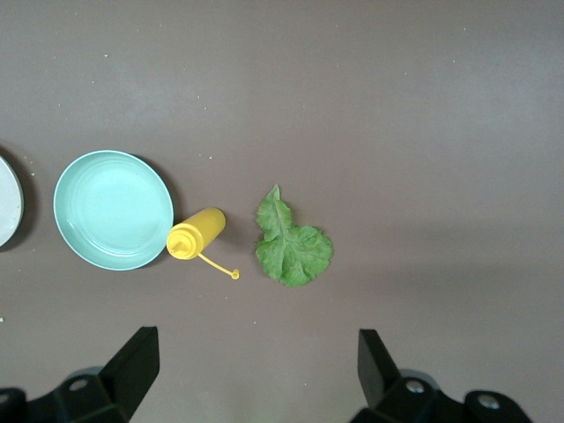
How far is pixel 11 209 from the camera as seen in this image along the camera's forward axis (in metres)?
0.567

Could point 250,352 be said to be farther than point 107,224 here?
Yes

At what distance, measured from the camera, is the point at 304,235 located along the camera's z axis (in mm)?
553

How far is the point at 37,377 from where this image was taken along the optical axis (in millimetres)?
644

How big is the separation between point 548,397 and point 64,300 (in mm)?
882

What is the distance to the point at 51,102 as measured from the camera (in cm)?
54.4

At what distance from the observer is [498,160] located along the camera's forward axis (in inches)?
20.81

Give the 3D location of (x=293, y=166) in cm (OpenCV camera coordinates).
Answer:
(1.4, -7.5, 54.5)

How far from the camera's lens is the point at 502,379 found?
59.9cm

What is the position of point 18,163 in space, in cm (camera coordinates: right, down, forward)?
(-44.5, -8.3, 56.6)

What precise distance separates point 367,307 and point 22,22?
0.716 metres

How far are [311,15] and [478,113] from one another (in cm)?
29.2

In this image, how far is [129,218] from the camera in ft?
1.868

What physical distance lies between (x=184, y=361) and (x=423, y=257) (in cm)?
46.3

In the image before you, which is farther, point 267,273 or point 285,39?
point 267,273

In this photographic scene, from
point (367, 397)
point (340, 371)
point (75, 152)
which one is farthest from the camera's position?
point (340, 371)

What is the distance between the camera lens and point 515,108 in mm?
513
